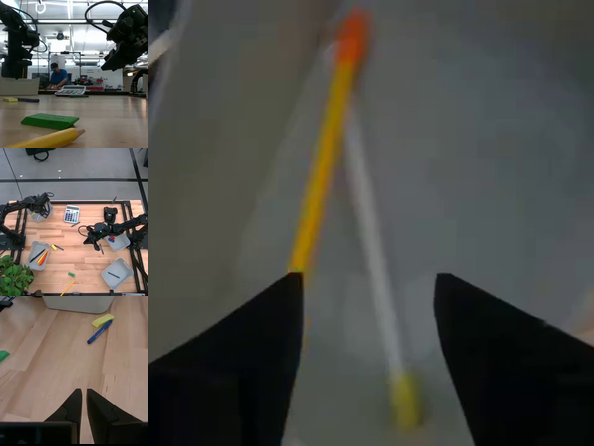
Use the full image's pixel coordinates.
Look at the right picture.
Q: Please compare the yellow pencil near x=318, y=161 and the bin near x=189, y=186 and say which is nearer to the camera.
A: the bin
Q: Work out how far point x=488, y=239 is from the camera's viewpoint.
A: 17.7 cm, roughly.
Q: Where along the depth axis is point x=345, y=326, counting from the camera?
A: Somewhere near 19.6 cm.
